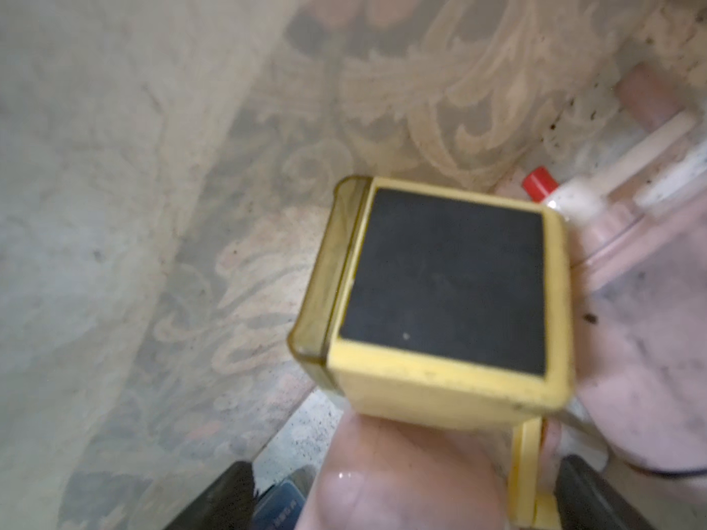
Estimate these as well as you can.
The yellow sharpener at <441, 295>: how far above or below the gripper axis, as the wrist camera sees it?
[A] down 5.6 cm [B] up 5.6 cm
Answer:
B
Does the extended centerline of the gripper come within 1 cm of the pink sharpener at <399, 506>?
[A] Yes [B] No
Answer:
B
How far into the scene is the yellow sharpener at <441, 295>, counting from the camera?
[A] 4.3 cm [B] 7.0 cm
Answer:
B
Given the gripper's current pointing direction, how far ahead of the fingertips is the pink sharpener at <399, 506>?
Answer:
1.0 cm
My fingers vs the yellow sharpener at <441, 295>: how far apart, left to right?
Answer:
Right 0.8 cm
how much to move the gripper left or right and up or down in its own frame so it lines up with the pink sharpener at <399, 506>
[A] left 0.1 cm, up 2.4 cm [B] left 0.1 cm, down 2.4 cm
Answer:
B
